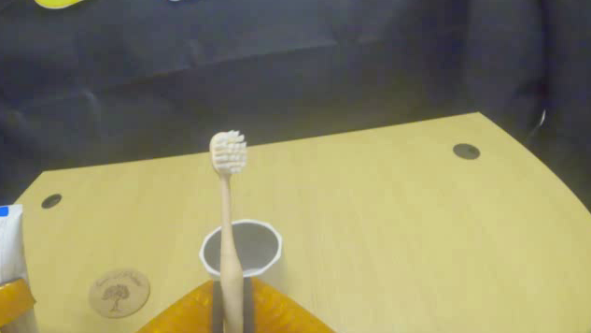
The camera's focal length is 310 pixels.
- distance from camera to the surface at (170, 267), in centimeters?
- 34.5 cm
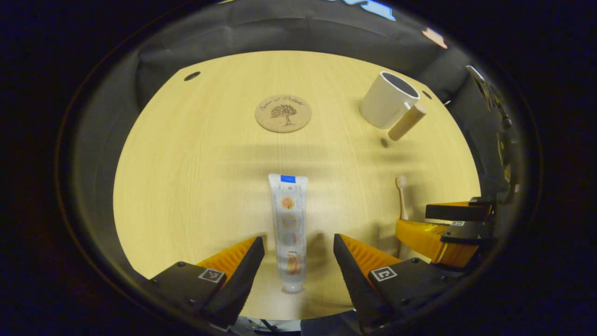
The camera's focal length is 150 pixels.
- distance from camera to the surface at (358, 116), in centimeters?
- 24.7 cm
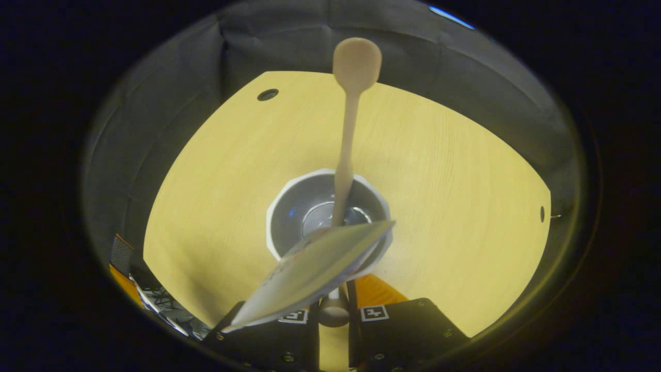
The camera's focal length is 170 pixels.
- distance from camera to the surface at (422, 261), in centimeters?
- 18.0 cm
